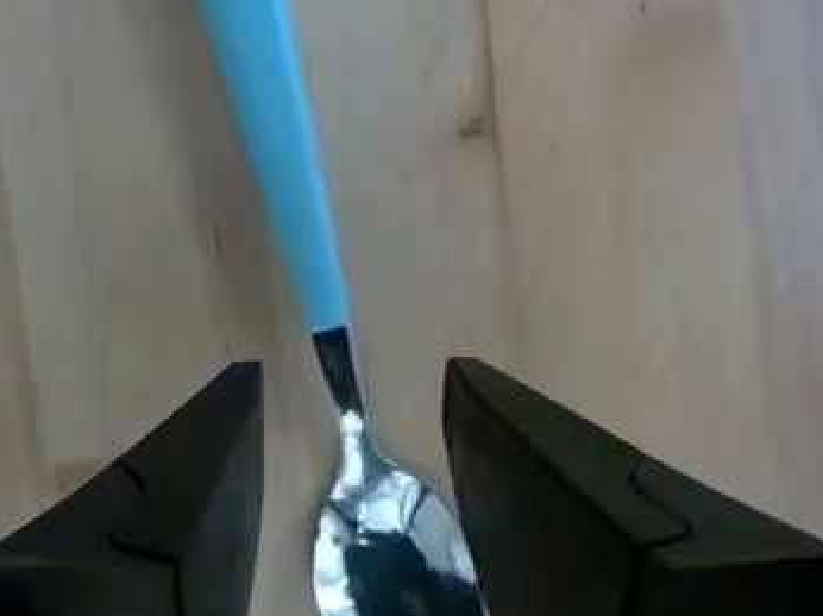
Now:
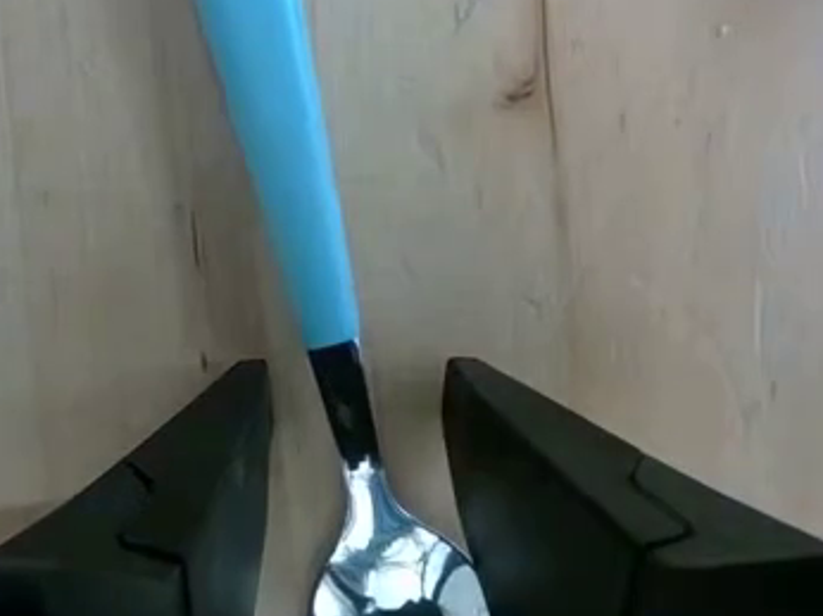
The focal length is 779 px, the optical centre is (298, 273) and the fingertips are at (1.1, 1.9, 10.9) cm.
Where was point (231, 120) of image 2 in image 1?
[245, 151]
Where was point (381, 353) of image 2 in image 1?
[368, 334]
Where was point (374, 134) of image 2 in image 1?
[359, 162]
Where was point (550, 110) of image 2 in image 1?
[496, 142]
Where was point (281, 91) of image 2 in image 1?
[289, 132]
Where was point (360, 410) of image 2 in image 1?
[350, 378]
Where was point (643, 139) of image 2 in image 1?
[570, 162]
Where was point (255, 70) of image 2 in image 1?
[268, 116]
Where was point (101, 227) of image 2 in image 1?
[144, 234]
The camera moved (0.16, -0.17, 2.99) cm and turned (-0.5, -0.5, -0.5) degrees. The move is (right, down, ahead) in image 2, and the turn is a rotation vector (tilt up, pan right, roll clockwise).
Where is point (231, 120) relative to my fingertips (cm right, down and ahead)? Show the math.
Match in image 1: (245, 151)
Lens distortion: small
With the camera's turn undone = (245, 151) rotated by (0.5, 0.5, 0.5) degrees = (253, 144)
Parallax in y = 144 - 120 = 24 px
Pixels from centre = 144 - 273 = -129 px
Depth = (focal length * move down - pixels from centre * move ahead) / parallax = (779 * (-0.17) - (-129) * 2.99) / 24 = (-132.43 - (-385.71)) / 24 = 253.28 / 24 = 10.6 cm
Right of the camera = (x - centre x) * depth / focal length = (231 - 298) * 10.6 / 779 = -0.9 cm
Down from the camera = (y - centre y) * depth / focal length = (120 - 273) * 10.6 / 779 = -2.1 cm
From the fingertips = (right, down, depth) - fingertips = (-0.9, -2.1, 10.6) - (1.1, 1.9, 10.9) = (-2.0, -4.0, -0.3) cm
Is that point where the fingertips would close? no
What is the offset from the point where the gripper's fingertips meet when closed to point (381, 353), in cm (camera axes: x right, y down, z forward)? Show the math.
Match in image 1: (368, 334)
Lens distortion: small
With the camera's turn undone = (368, 334) rotated by (0.5, 0.5, 0.5) degrees = (374, 328)
Parallax in y = 328 - 353 = -25 px
Pixels from centre = 328 - 273 = 55 px
Depth = (focal length * move down - pixels from centre * move ahead) / parallax = (779 * (-0.17) - 55 * 2.99) / (-25) = (-132.43 - 164.45) / (-25) = -296.88 / (-25) = 11.9 cm
Right of the camera = (x - centre x) * depth / focal length = (381 - 298) * 11.9 / 779 = 1.3 cm
Down from the camera = (y - centre y) * depth / focal length = (353 - 273) * 11.9 / 779 = 1.2 cm
From the fingertips = (right, down, depth) - fingertips = (1.3, 1.2, 11.9) - (1.1, 1.9, 10.9) = (0.2, -0.7, 1.0) cm
Is that point where the fingertips would close? maybe
